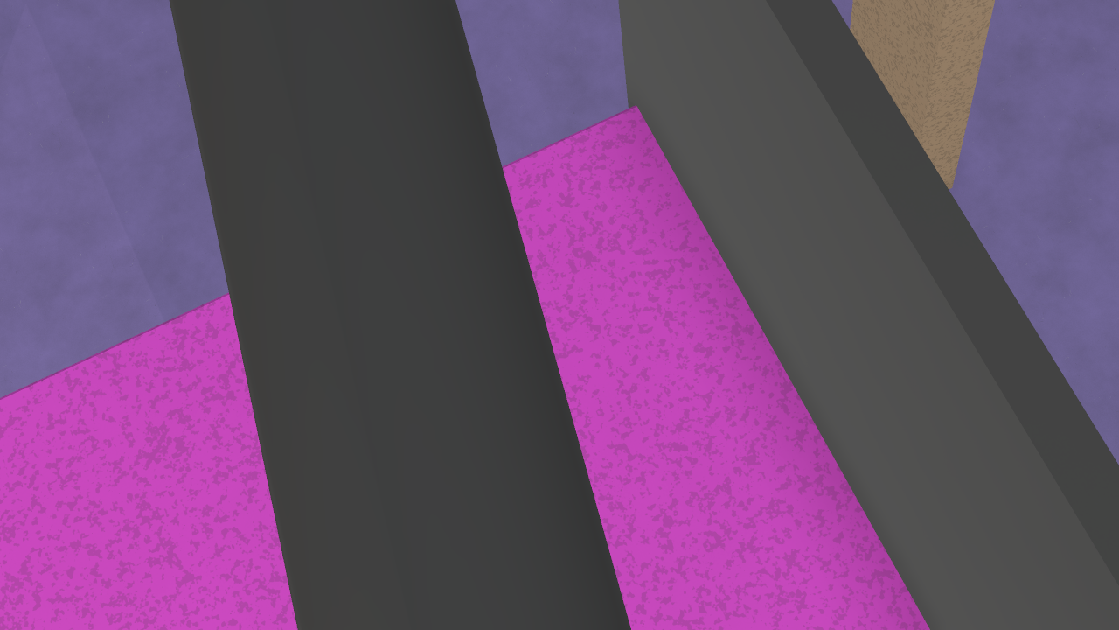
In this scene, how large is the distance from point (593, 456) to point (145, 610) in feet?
0.713

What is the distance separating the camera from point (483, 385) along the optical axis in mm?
394

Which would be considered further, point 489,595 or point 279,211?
point 279,211

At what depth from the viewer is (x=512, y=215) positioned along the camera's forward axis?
0.434 meters

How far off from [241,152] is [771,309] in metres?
0.558

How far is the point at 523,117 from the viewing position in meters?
2.107

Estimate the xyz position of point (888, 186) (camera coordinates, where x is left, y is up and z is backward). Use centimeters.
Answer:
(-10.9, 4.2, -70.0)

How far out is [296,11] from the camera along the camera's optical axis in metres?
0.429

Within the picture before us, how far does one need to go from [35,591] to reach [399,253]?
62.7 cm

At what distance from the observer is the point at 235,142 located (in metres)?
0.425

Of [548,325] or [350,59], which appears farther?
[548,325]

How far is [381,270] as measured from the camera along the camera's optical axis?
40.1 centimetres

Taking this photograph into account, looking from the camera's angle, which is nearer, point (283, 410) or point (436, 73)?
point (283, 410)

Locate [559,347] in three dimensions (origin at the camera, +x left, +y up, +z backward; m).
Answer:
(0.000, -0.016, -1.003)

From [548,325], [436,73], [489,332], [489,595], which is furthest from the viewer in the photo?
[548,325]

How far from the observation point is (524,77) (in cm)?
212.4

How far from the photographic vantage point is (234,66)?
0.430 metres

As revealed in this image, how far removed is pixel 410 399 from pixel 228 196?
0.067 meters

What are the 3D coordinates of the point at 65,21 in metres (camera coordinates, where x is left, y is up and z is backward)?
(0.512, 0.304, -2.188)

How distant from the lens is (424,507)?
380 millimetres

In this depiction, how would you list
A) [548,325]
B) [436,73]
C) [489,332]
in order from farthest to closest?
1. [548,325]
2. [436,73]
3. [489,332]

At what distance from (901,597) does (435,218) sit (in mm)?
583

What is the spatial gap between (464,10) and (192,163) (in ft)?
1.038
